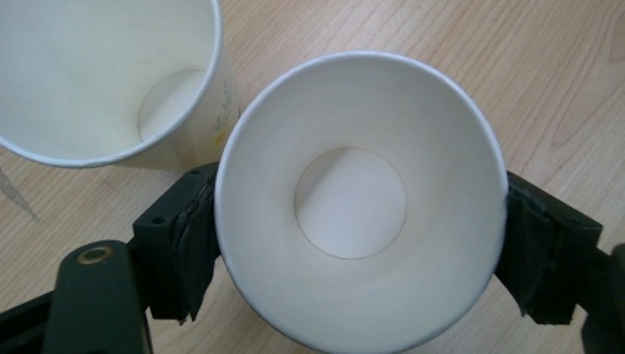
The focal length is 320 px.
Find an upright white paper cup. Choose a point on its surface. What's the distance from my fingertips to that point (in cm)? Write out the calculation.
Where the fingertips would meet: pixel (340, 182), depth: about 11.2 cm
Upright white paper cup: pixel (354, 199), depth: about 13.6 cm
Ahead = object depth - fingertip depth = 13.6 - 11.2 = 2.4 cm
Right of the fingertips: about 0.8 cm
Down from the fingertips: about 0.8 cm
Total distance = sqrt(ahead^2 + right^2 + down^2) = sqrt(2.4^2 + 0.8^2 + 0.8^2) = 2.7 cm
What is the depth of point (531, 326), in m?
0.150
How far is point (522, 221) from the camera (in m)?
0.073
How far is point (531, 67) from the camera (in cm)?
16.9
